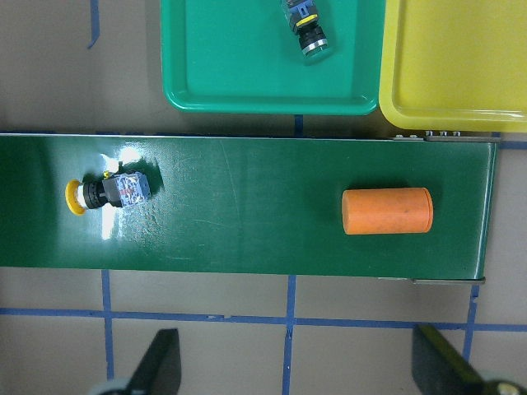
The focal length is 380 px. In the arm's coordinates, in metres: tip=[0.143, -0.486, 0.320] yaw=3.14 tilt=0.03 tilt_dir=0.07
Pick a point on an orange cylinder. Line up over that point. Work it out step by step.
Orange cylinder: at (398, 210)
Spot straight below the gripper: (284, 223)
Offset right in the picture ≈ 0.113 m
Offset up in the picture ≈ 0.017 m
Picture right, in the arm's axes = (cos(yaw), sin(yaw)) = (cos(3.14), sin(3.14)) = (-1.000, 0.002)
Picture up, in the arm's axes = (-sin(yaw), cos(yaw)) = (-0.002, -1.000)
Move = offset right * picture right + offset up * picture up = 0.113 * (-1.000, 0.002) + 0.017 * (-0.002, -1.000) = (-0.113, -0.017) m
Goal = tip + move = (0.143, -0.486) + (-0.113, -0.017) = (0.030, -0.503) m
Distance to move = sqrt((-0.113)^2 + (-0.017)^2) = 0.114 m
Lined up before the move (within 0.02 m)? 0.114 >= 0.02, so no
